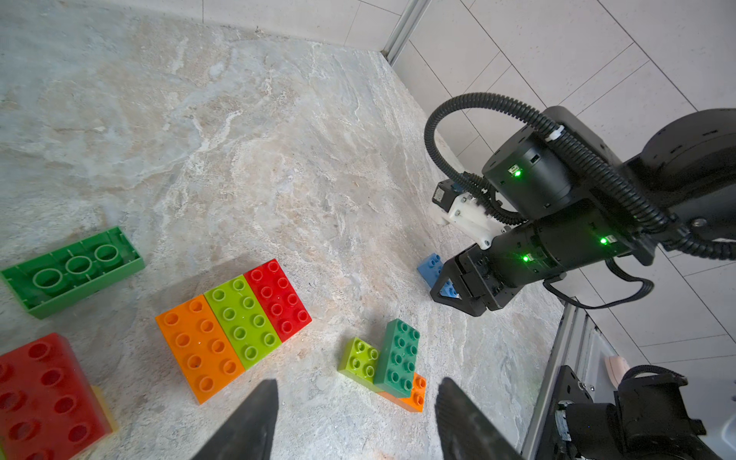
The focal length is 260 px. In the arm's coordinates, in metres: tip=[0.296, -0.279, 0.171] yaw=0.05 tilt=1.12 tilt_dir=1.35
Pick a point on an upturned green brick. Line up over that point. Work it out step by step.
Upturned green brick: at (71, 271)
Spot straight below the gripper: (264, 407)
Gap right in the picture ≈ -0.150 m
Gap up in the picture ≈ 0.075 m
Picture right, in the arm's axes = (cos(yaw), sin(yaw)) = (cos(0.05), sin(0.05)) = (0.999, 0.050)
Picture up, in the arm's axes = (-sin(yaw), cos(yaw)) = (-0.050, 0.999)
Move = gap right × picture right + gap up × picture up = -0.150 × (0.999, 0.050) + 0.075 × (-0.050, 0.999) = (-0.154, 0.067) m
New position = tip + move = (0.296, -0.279) + (-0.154, 0.067) = (0.142, -0.212) m
Distance to move = √((-0.154)² + 0.067²) = 0.168 m
Lined up before the move (within 0.02 m)? 0.168 ≥ 0.02, so no
